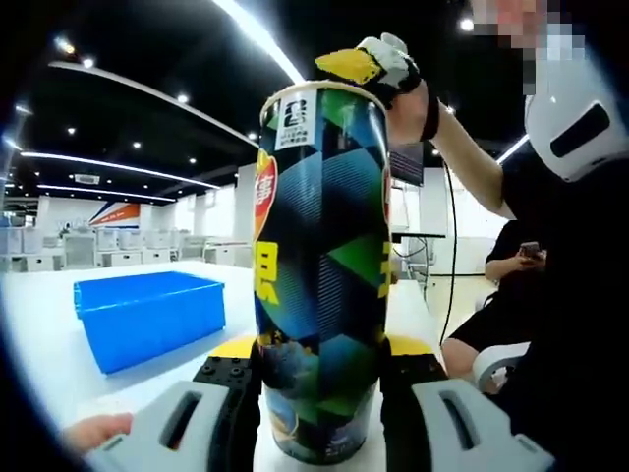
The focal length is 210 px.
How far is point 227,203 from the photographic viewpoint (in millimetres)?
5112

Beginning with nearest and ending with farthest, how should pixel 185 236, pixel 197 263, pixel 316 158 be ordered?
pixel 316 158, pixel 197 263, pixel 185 236

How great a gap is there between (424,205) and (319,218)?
4.69 meters

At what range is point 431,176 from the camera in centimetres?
406.0

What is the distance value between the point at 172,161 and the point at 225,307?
5.03 m

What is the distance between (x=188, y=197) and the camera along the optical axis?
547.7 centimetres

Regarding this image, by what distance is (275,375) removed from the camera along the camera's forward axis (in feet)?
0.25

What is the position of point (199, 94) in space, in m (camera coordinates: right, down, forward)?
(-1.674, -1.975, 1.920)

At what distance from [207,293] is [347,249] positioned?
251 mm

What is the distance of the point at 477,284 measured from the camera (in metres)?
3.10

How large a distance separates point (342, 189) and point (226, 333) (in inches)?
11.39

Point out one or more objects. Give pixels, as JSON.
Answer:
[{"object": "white table", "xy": [39, 344]}, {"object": "blue plastic box", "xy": [142, 315]}]

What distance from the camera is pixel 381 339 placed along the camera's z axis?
0.08m

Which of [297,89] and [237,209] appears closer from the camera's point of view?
[297,89]

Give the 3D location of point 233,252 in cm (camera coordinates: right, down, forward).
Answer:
(-137.7, 18.8, 301.5)

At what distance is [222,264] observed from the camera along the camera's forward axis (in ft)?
8.98

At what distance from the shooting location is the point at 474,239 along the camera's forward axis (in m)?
3.60

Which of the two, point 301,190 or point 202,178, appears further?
point 202,178
